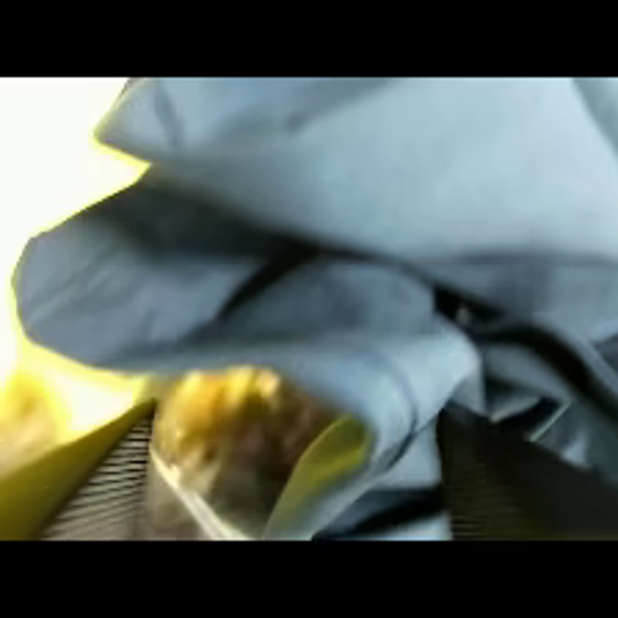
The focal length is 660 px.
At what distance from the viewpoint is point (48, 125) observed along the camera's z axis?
182 millimetres

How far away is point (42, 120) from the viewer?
0.596 feet
